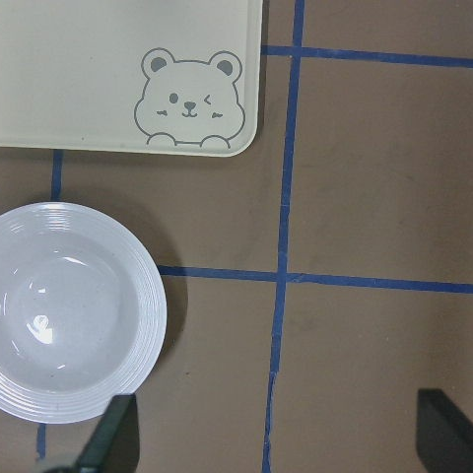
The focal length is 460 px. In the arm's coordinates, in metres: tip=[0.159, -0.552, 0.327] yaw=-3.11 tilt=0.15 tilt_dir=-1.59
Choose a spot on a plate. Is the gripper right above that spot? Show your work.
Plate: pixel (55, 310)
Where the gripper would land: (251, 301)
Gap right in the picture ≈ -0.206 m
Gap up in the picture ≈ -0.004 m
Picture right, in the arm's axes = (cos(yaw), sin(yaw)) = (cos(-3.11), sin(-3.11)) = (-1.000, -0.032)
Picture up, in the arm's axes = (-sin(yaw), cos(yaw)) = (0.032, -1.000)
Move = gap right * picture right + gap up * picture up = -0.206 * (-1.000, -0.032) + (-0.004) * (0.032, -1.000) = (0.206, 0.011) m
Target = tip + move = (0.159, -0.552) + (0.206, 0.011) = (0.365, -0.541) m
Distance to move = sqrt(0.206^2 + 0.011^2) = 0.206 m
Lined up (within 0.02 m)? 0.206 >= 0.02, so no
